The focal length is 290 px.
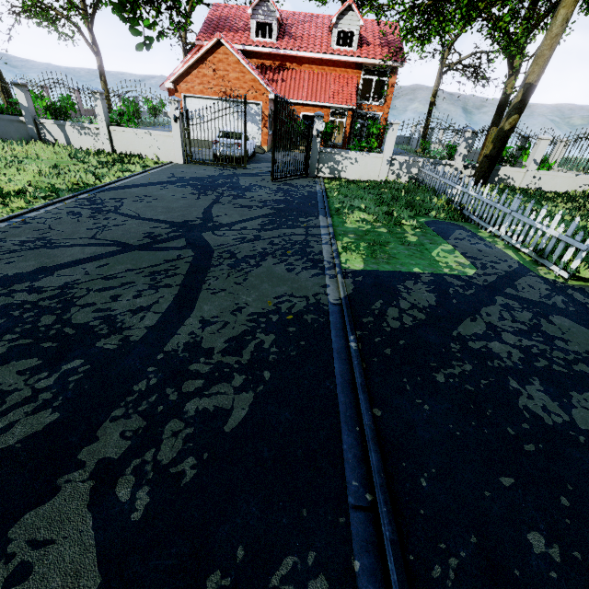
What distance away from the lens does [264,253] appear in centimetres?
596

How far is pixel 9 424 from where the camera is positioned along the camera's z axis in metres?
2.50

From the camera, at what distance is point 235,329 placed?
3838mm

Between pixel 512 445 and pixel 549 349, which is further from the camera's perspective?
pixel 549 349

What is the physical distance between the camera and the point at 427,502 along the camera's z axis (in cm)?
227

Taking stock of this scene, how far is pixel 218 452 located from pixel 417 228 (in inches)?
300

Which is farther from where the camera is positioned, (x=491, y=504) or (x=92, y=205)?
(x=92, y=205)

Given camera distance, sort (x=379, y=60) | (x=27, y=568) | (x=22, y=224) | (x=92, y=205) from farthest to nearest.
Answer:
(x=379, y=60), (x=92, y=205), (x=22, y=224), (x=27, y=568)

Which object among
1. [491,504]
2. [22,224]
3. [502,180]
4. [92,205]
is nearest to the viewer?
[491,504]

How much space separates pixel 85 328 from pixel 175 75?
2066cm

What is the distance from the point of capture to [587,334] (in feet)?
14.0

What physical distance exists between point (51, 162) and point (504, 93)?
2264 centimetres

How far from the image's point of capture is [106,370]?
3.08m

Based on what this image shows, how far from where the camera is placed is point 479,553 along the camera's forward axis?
201 cm

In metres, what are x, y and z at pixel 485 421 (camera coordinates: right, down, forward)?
(1.88, 1.24, 2.89)

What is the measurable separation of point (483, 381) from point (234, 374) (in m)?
2.80

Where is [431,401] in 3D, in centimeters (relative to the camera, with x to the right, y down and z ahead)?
(143, 112, 308)

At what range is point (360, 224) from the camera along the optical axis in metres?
8.16

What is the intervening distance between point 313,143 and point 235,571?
46.8 ft

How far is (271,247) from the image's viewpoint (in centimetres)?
628

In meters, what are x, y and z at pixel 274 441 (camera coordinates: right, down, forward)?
(-0.17, 1.29, 2.59)

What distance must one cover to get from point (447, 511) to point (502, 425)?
113 centimetres
